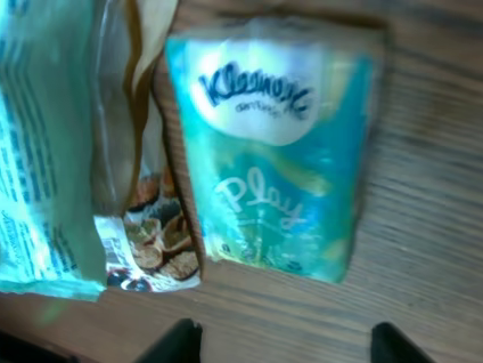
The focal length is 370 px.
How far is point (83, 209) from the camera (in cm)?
11.3
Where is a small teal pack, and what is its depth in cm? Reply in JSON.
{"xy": [275, 75], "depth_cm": 8.6}
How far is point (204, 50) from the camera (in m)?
0.09
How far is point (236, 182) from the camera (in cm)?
10.6
